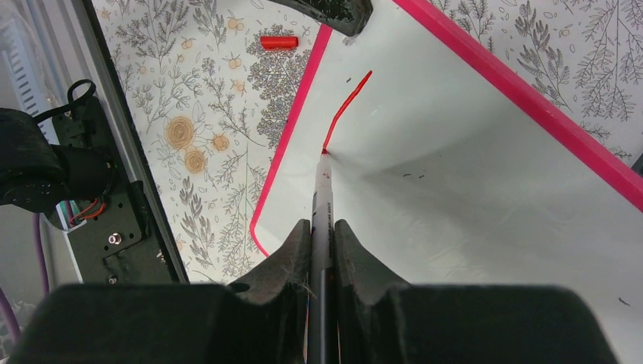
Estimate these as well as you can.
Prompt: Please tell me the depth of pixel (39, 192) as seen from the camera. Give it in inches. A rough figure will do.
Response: 12 inches

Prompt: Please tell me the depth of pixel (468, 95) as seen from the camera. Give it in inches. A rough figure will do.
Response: 5 inches

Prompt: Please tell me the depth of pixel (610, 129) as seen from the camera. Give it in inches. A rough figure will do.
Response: 12 inches

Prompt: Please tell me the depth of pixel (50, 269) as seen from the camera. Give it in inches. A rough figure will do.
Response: 17 inches

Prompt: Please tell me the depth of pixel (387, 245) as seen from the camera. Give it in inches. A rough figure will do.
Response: 7 inches

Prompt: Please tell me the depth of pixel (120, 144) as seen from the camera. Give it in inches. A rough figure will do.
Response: 16 inches

